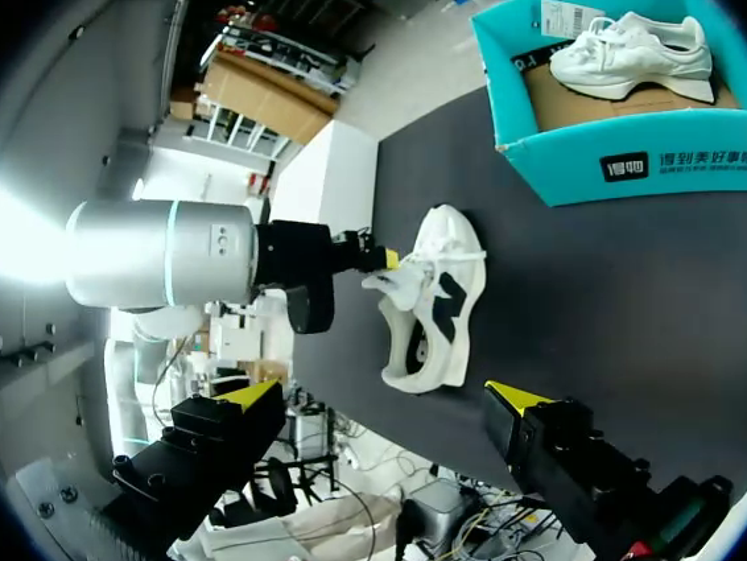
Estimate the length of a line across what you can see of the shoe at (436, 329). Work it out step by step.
Real size ~ 23.2 cm
Edges: (417, 236), (448, 384)
Size in the image = sqrt((448 - 417)**2 + (384 - 236)**2) = 151 px
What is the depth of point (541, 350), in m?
0.32
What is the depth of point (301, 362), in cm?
84.3
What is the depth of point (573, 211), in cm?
29.9
